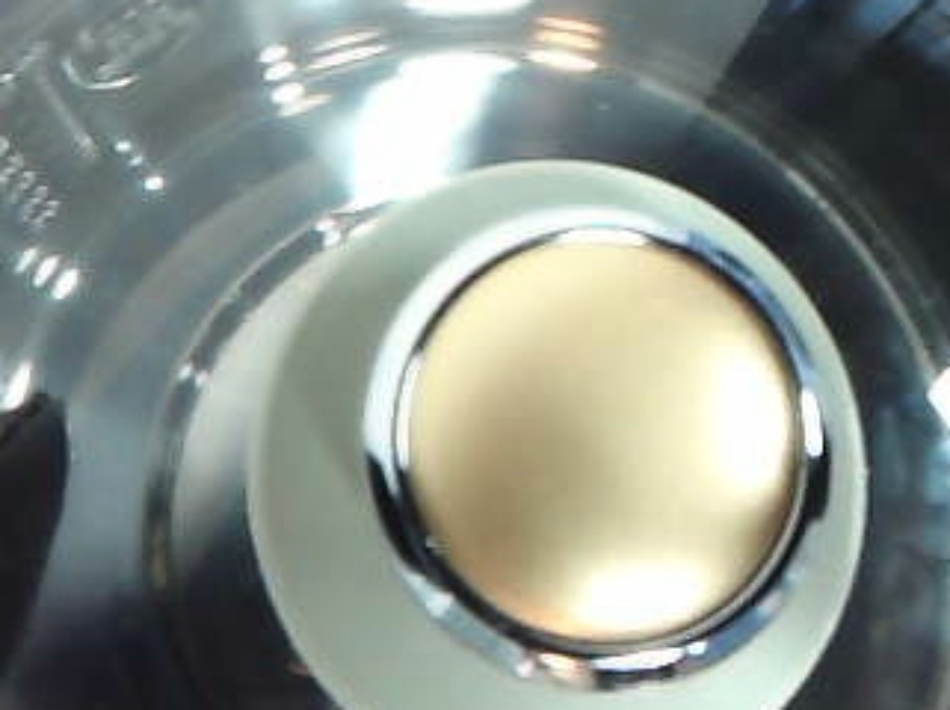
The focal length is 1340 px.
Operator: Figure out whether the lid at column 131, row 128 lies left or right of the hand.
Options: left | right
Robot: left
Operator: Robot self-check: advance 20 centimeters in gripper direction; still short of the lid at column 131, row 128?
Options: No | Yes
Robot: No
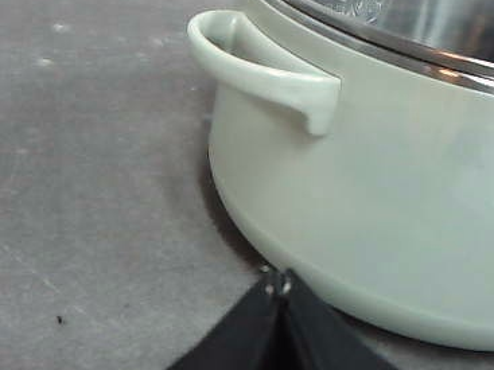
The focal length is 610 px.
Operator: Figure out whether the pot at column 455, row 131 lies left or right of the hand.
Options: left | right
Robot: right
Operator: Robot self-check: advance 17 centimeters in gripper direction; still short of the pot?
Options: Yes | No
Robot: No
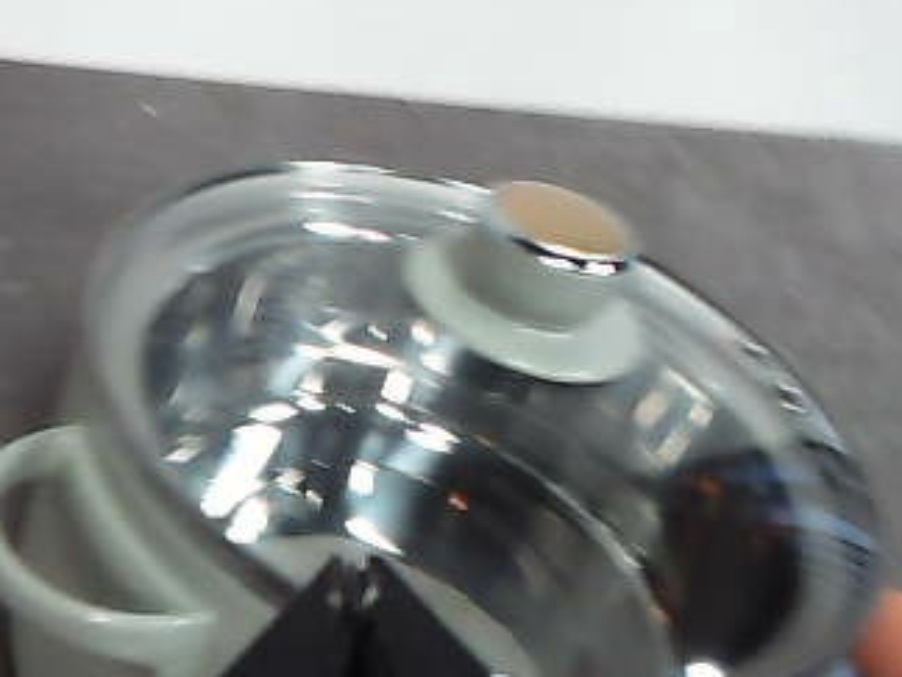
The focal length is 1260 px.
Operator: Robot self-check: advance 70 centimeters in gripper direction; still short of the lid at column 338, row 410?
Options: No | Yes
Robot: No
